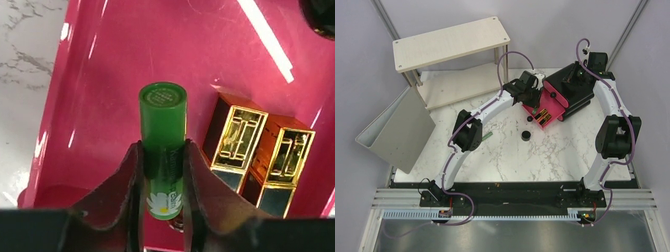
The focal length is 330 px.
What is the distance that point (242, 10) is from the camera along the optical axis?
0.584 feet

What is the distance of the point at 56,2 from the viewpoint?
0.221 m

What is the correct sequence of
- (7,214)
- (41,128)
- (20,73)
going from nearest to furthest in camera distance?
(7,214) → (41,128) → (20,73)

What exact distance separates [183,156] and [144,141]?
16mm

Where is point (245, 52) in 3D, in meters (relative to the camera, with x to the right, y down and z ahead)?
(0.044, -0.042, 0.188)

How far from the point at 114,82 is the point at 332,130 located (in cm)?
13.7

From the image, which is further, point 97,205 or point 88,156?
point 88,156

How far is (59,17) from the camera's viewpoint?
8.78 inches

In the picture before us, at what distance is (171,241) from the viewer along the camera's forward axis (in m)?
0.184

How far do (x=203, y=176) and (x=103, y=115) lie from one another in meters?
0.099

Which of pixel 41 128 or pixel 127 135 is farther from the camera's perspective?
pixel 127 135

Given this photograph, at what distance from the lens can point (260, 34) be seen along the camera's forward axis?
185 millimetres

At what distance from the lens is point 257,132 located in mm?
185

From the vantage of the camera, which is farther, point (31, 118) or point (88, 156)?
point (31, 118)

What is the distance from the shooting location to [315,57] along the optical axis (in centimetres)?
19.4

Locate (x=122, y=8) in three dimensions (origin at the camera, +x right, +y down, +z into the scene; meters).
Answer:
(-0.023, -0.060, 0.168)

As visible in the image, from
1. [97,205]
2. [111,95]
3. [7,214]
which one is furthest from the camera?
[111,95]

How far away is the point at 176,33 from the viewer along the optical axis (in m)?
0.178

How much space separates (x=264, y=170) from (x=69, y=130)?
4.55 inches

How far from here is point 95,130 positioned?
0.627 ft

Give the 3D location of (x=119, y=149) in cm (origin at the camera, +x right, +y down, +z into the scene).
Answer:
(-2.8, 1.4, 19.9)

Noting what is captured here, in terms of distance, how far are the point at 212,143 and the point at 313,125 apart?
71 mm

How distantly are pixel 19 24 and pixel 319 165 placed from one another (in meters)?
0.217
